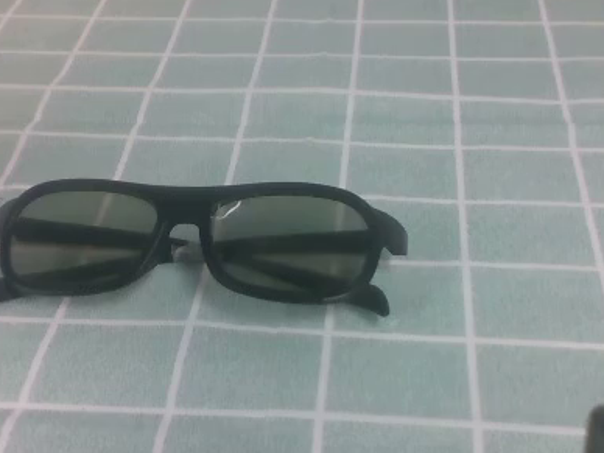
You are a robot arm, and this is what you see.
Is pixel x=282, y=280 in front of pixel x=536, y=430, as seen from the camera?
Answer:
Nope
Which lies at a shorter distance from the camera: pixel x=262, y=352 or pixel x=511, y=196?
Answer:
Pixel x=262, y=352, I think.
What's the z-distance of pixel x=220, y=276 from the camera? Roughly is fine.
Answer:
Roughly 34 cm from the viewpoint.
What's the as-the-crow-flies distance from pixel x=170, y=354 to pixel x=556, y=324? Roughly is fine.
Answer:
It comes to 13 cm.
